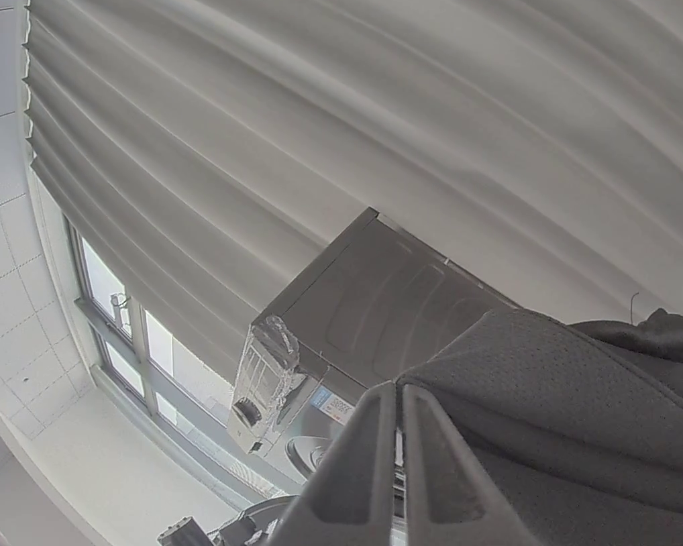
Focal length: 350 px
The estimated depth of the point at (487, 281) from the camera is 71.9 centimetres.
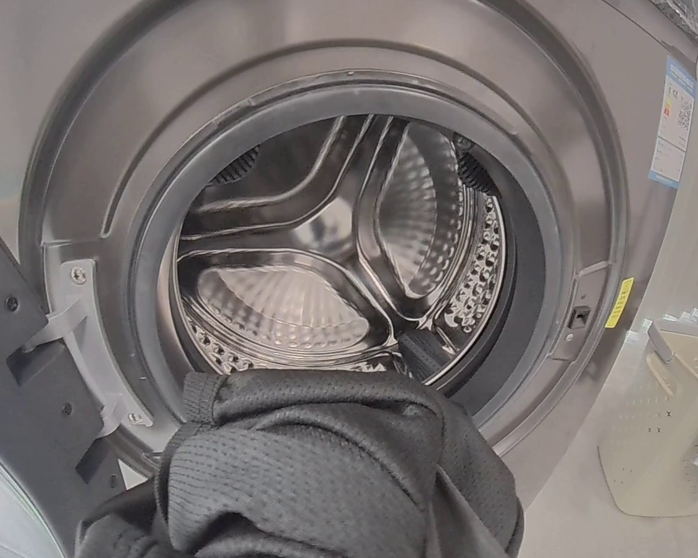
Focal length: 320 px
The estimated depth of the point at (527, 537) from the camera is 41.6 centimetres.
